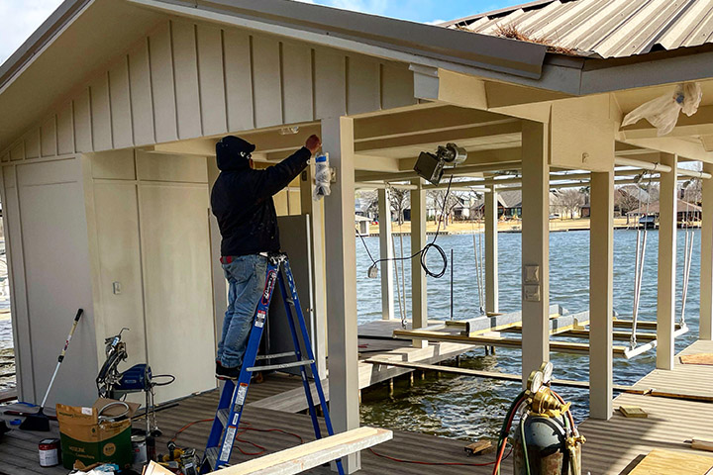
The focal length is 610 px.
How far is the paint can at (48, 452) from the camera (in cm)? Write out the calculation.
Edge pixels: (48, 438), (48, 467)
Actual size ~ 22.2 cm
Size in pixels = 467 - 438 = 29 px
Distance from the camera = focal length * actual size / size in pixels = 610 * 22.2 / 29 = 467.0 cm
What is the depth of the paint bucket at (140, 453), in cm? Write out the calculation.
Edge pixels: (138, 435), (140, 467)
Actual size ~ 23.9 cm
Size in pixels = sqrt((140 - 138)**2 + (467 - 435)**2) = 32 px
Distance from the camera = focal length * actual size / size in pixels = 610 * 23.9 / 32 = 455.6 cm
